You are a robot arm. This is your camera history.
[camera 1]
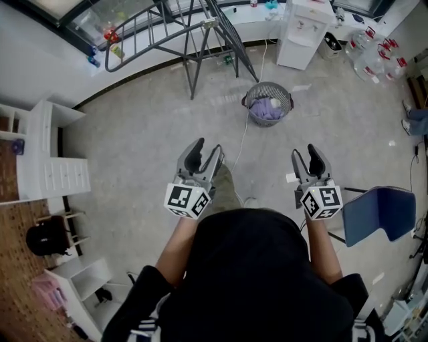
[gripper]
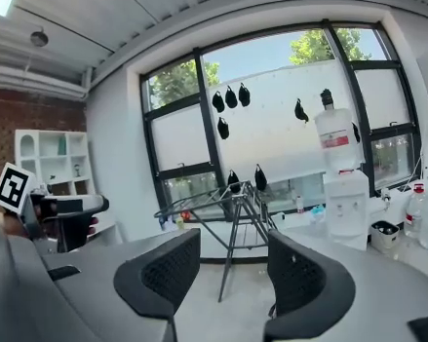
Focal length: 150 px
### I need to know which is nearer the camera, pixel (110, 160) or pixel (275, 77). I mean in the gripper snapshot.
pixel (275, 77)

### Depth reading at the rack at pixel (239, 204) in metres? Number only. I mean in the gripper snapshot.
0.84

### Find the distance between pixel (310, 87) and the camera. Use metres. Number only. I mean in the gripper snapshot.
1.25

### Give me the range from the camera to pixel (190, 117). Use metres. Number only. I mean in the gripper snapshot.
1.73

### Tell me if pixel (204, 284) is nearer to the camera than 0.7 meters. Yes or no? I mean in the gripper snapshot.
no

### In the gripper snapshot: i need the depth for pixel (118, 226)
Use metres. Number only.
2.03

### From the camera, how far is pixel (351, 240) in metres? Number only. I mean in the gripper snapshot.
0.73

